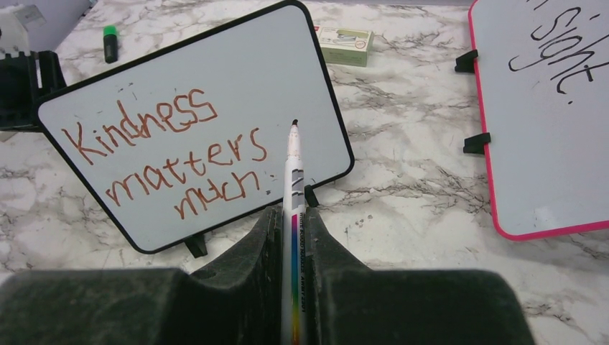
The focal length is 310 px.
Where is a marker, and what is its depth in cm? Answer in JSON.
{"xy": [110, 37], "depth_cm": 64.4}
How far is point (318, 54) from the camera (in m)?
0.332
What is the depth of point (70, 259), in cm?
43.0
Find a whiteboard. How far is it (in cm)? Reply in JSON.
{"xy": [168, 129], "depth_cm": 33.7}
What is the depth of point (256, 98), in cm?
34.0
